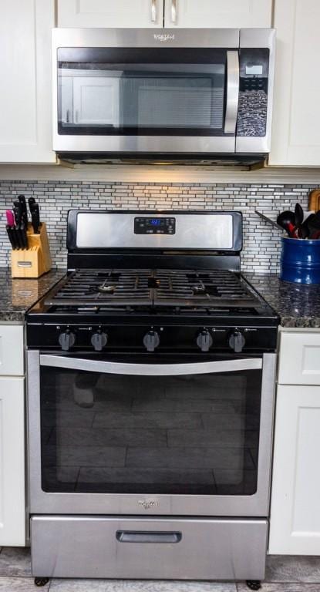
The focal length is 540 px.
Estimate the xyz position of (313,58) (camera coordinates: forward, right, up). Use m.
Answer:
(1.91, 0.54, 0.83)

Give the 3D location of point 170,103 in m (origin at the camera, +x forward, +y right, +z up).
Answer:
(1.86, 0.04, 0.66)

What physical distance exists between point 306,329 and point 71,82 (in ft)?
3.73

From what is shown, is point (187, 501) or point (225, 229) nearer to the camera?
point (187, 501)

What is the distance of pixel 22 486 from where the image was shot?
1.71 meters

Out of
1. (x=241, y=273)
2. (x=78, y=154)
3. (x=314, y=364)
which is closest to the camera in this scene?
(x=314, y=364)

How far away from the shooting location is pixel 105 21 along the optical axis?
1.89m

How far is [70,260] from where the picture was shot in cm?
224

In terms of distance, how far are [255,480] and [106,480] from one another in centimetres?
46

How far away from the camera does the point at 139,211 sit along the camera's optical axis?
2227 mm

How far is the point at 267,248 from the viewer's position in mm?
2346

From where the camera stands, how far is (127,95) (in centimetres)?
186

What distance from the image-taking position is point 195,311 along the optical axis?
1614 millimetres

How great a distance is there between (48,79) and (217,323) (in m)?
1.08

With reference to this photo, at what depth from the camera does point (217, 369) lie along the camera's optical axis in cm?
159

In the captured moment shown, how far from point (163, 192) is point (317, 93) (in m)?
0.72

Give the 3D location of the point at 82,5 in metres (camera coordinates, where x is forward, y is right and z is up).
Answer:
(1.89, -0.27, 1.01)

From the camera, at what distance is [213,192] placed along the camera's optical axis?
2.30 meters

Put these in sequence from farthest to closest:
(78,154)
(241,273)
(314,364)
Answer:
(241,273)
(78,154)
(314,364)

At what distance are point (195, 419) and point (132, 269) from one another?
793mm

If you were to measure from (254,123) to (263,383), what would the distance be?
2.92 feet

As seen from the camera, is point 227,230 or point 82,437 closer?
point 82,437

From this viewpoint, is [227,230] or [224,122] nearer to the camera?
[224,122]
